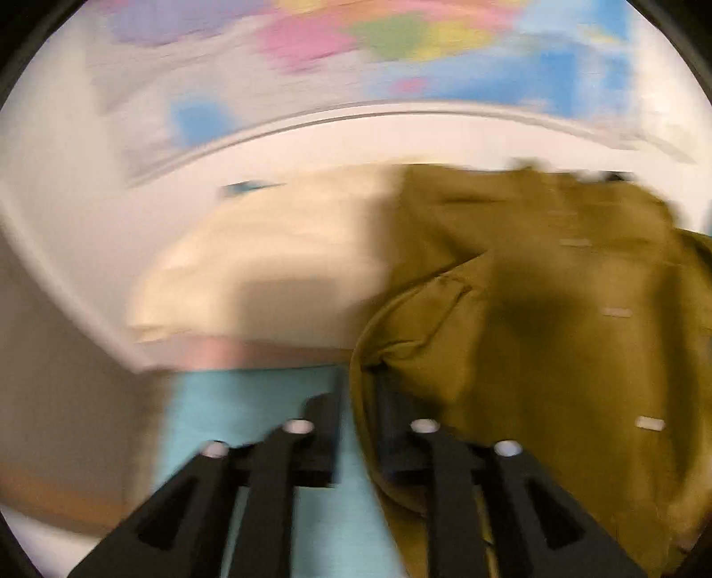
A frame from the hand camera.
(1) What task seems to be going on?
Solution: Handling or folding clothes
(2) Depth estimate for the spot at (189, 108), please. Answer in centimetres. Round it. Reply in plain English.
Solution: 29 centimeters.
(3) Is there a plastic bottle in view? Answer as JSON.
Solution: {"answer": "no"}
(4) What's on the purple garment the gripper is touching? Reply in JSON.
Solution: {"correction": "The garment is olive-brown, not purple", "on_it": "small pale marks down its front"}
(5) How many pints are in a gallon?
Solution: Eight pints
